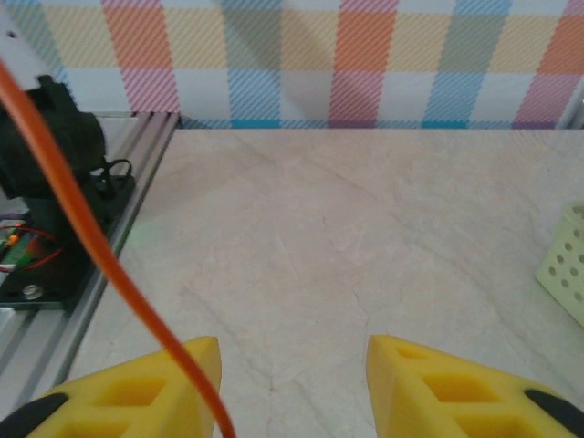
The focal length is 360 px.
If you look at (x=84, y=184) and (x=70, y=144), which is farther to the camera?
(x=84, y=184)

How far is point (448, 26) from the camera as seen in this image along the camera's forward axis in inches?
21.78

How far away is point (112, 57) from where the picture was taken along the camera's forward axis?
561 millimetres

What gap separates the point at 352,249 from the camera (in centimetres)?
37.0

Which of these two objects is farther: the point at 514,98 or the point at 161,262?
the point at 514,98

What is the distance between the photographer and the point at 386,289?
33.0 centimetres

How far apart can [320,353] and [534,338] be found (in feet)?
0.586

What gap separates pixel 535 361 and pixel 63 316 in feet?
1.256

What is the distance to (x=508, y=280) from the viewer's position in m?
0.342

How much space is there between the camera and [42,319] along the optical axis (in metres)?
0.294

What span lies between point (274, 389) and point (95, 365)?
0.136 m

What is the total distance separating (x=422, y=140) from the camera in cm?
56.1

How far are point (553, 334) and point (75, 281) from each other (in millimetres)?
412

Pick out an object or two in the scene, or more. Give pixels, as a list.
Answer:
- orange cable [82, 219]

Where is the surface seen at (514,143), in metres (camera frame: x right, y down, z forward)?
(0.358, -0.121, 0.562)

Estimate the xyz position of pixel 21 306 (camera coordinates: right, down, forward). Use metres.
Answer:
(-0.223, 0.072, 0.298)

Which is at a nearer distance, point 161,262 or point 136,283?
point 136,283

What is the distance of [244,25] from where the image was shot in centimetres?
53.8
